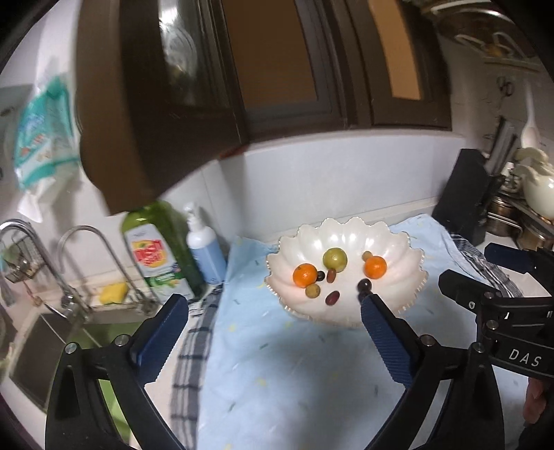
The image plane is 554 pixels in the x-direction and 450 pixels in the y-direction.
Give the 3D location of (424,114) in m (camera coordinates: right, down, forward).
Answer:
(0.447, -0.360, 0.438)

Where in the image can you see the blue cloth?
[294,367]

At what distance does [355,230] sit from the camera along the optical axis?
0.450 meters

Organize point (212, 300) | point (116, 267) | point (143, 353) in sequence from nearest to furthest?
1. point (143, 353)
2. point (212, 300)
3. point (116, 267)

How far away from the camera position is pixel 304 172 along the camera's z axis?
1.398 feet

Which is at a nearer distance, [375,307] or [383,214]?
[375,307]

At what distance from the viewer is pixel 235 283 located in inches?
17.22

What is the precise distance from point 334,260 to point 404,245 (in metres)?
0.146

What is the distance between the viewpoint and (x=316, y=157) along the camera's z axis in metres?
0.413

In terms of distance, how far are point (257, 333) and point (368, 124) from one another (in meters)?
0.530

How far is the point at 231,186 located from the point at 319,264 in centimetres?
24.2

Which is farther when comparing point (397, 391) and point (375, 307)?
point (397, 391)

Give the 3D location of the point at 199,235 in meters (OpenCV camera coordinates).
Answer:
(-0.143, 0.001, 0.391)

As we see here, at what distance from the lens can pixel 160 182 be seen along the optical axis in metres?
0.136

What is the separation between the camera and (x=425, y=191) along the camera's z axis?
490 mm

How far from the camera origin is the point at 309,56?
1.367 feet

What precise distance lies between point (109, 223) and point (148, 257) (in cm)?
20.5

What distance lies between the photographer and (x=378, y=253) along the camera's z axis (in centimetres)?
41.0
